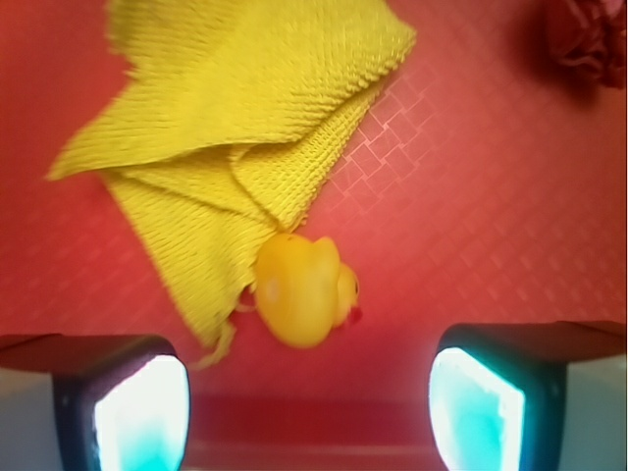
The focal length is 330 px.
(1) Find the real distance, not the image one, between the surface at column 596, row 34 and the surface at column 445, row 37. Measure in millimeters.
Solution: The actual distance between the surface at column 596, row 34 and the surface at column 445, row 37 is close to 47 mm.
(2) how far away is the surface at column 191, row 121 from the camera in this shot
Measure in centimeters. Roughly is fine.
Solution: The surface at column 191, row 121 appears at a camera distance of 9 cm.
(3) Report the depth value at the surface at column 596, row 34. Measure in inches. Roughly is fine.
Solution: From the viewpoint of this photo, the surface at column 596, row 34 is 3 in away.
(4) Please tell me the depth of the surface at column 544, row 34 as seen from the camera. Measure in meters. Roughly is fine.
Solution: Seen from the camera, the surface at column 544, row 34 lies at a depth of 0.11 m.
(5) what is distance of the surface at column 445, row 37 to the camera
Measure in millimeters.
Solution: The surface at column 445, row 37 has a depth from the camera of 108 mm.
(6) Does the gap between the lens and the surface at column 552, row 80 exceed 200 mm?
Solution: No
